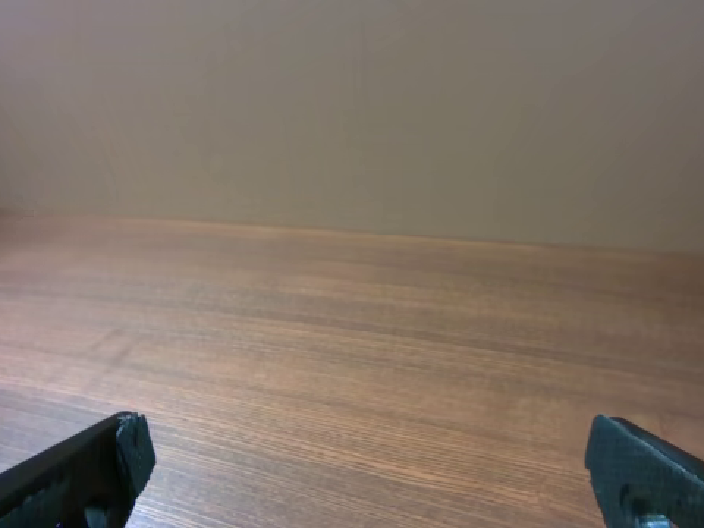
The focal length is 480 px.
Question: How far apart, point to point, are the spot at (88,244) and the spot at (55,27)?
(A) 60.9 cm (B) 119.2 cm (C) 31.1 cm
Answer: C

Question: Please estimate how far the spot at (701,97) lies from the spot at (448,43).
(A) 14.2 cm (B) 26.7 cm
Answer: B

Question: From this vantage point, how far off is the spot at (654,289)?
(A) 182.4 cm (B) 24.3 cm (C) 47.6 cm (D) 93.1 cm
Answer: C

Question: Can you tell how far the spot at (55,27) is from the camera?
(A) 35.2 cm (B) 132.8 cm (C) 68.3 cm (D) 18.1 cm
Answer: C

